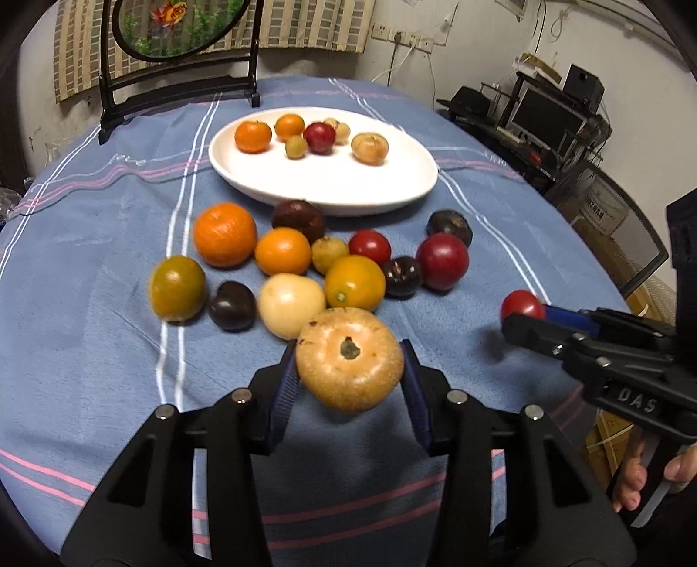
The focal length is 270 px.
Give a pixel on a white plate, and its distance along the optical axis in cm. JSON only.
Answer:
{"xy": [331, 188], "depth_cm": 25.6}

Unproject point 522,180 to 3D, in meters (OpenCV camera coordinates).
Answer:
(0.327, -0.181, 0.400)

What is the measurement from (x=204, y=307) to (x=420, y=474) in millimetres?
162

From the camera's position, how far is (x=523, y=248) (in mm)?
254

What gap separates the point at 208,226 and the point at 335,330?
0.376 feet

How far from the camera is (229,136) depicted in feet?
0.86

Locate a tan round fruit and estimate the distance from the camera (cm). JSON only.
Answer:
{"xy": [349, 364], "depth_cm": 9.8}

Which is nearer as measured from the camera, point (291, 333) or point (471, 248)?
point (291, 333)

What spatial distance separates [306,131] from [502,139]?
1018 millimetres

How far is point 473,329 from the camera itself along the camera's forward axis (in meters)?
0.18

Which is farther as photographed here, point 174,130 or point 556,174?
point 556,174

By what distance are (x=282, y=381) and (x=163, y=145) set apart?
0.39m

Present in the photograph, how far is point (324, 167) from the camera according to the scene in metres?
0.28

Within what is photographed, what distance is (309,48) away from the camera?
84.3cm

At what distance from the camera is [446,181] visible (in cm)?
31.5

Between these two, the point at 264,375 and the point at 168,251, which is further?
the point at 168,251

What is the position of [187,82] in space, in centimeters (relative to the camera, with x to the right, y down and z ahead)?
(-33.9, -41.1, 37.7)

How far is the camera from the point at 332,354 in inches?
3.92

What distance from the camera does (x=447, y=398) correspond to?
0.07 m
